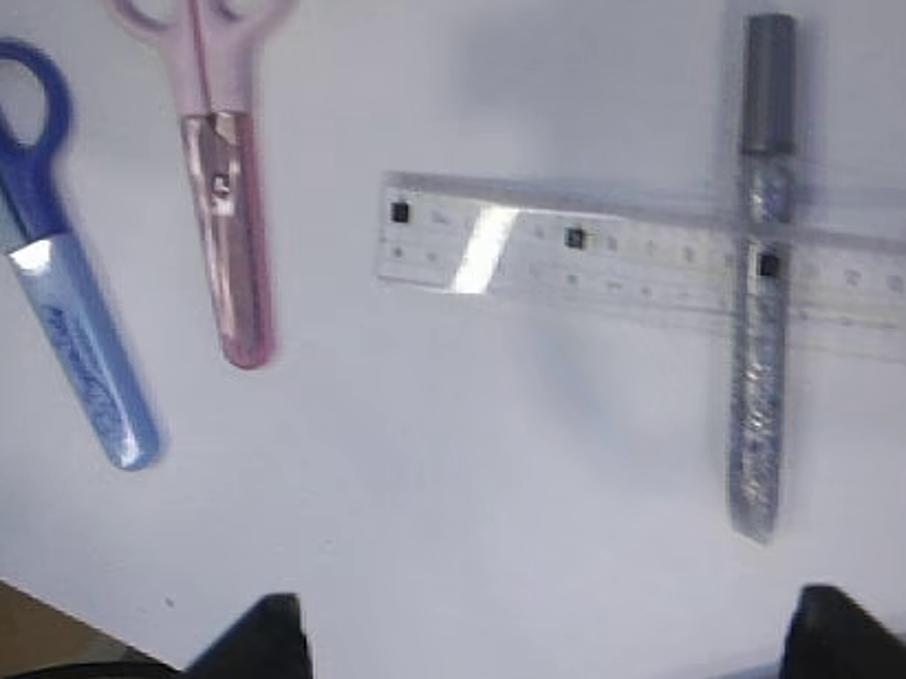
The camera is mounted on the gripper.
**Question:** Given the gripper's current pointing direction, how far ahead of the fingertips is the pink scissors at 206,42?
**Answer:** 212 millimetres

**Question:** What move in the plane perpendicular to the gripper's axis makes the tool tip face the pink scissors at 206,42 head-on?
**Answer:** left 87 millimetres and up 37 millimetres

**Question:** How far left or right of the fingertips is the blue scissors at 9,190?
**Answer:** left 144 millimetres

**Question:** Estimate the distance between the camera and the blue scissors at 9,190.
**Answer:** 304 millimetres

